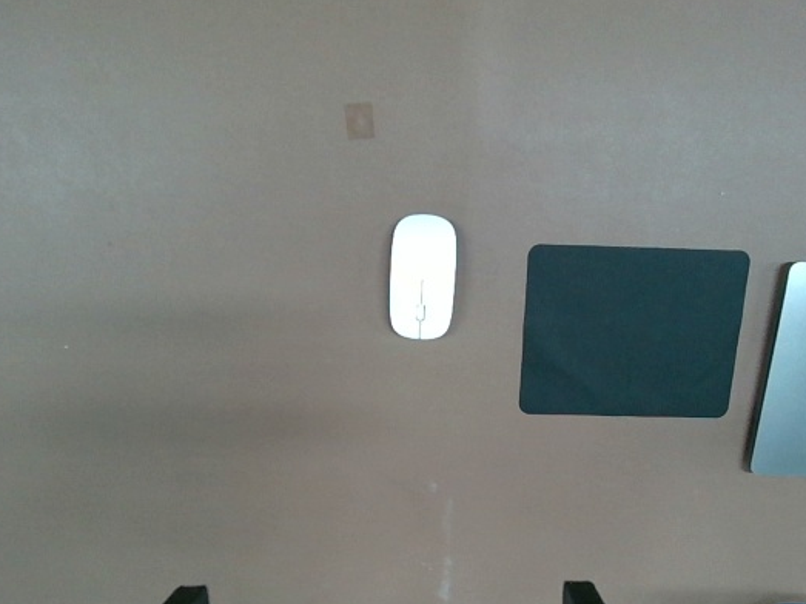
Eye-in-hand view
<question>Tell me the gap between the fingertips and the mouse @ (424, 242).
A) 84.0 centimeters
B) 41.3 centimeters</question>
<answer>B) 41.3 centimeters</answer>
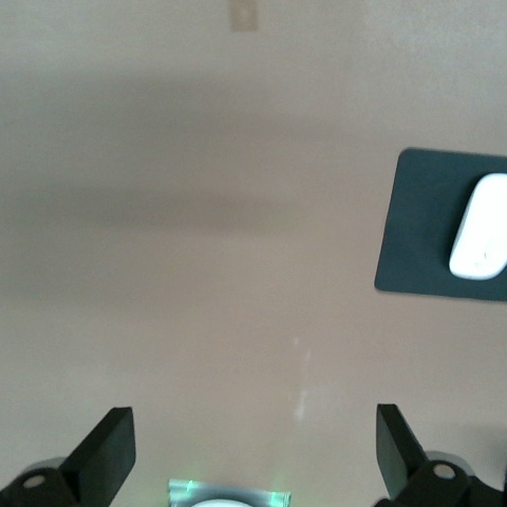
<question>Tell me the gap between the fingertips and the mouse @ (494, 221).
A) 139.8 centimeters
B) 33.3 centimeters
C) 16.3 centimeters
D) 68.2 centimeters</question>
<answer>B) 33.3 centimeters</answer>
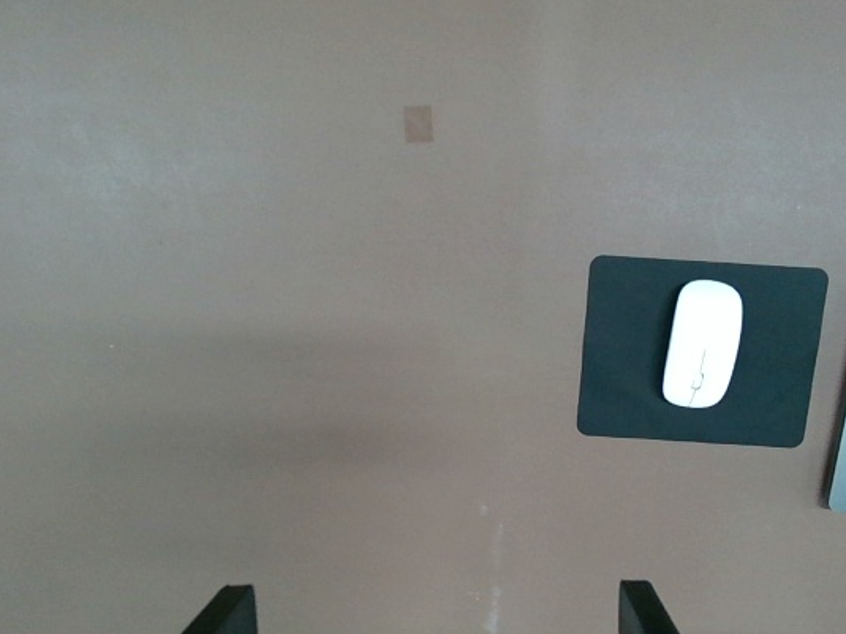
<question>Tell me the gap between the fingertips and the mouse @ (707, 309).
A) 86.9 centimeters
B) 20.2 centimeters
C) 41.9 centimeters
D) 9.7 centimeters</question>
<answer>C) 41.9 centimeters</answer>
